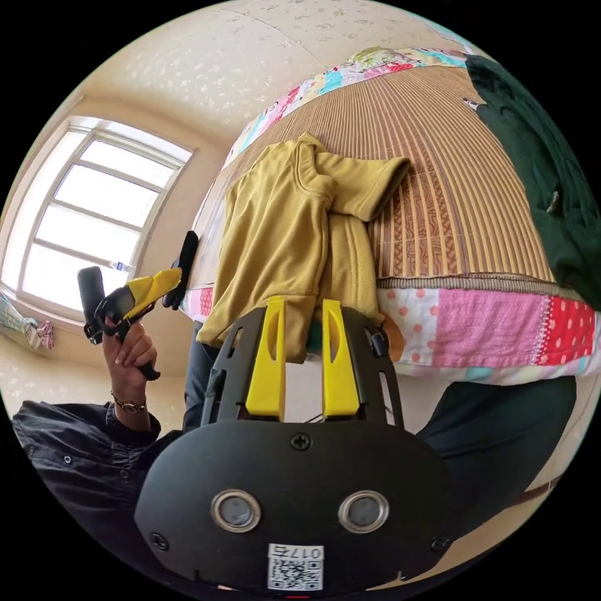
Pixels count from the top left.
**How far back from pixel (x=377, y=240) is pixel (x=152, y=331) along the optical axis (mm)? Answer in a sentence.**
The extra depth of pixel (x=152, y=331) over pixel (x=377, y=240) is 988 millimeters.

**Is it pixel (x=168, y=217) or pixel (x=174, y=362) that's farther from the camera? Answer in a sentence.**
Between pixel (x=174, y=362) and pixel (x=168, y=217), the one that lies farther from the camera is pixel (x=174, y=362).

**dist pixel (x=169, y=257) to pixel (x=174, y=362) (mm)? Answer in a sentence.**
The estimated distance from pixel (x=174, y=362) to pixel (x=169, y=257) is 930 millimeters.

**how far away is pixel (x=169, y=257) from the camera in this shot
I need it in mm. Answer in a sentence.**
From the viewpoint of this photo, pixel (x=169, y=257) is 1201 millimeters away.

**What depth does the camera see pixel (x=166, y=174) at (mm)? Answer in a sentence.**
The depth of pixel (x=166, y=174) is 1161 millimeters.

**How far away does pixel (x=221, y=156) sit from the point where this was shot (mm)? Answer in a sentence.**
Relative to the camera, pixel (x=221, y=156) sits at a depth of 1313 millimeters.

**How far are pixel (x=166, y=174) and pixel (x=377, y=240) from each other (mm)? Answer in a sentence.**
The 3D distance between pixel (x=166, y=174) and pixel (x=377, y=240) comes to 2176 millimeters.

